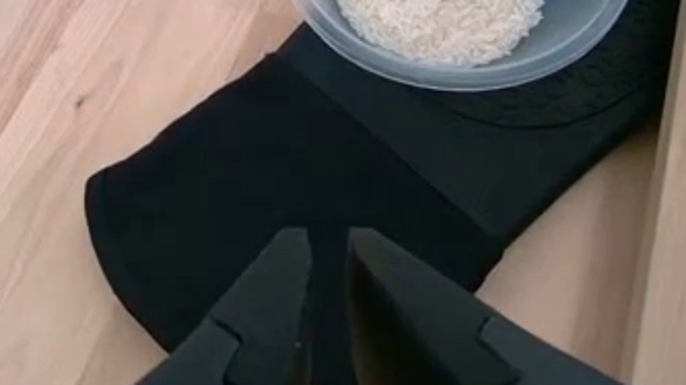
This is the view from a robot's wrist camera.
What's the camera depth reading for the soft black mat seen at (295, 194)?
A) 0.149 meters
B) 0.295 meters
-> B
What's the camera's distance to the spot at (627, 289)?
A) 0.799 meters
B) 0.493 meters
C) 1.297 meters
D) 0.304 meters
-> D
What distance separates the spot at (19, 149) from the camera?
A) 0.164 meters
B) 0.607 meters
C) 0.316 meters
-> C
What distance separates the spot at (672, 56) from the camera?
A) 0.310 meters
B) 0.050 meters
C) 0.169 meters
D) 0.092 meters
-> A
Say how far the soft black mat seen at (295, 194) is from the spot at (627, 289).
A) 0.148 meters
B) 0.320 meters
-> A
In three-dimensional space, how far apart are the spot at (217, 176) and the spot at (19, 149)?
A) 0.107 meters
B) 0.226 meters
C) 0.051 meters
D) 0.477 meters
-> A
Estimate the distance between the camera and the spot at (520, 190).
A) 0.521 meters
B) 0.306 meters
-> B
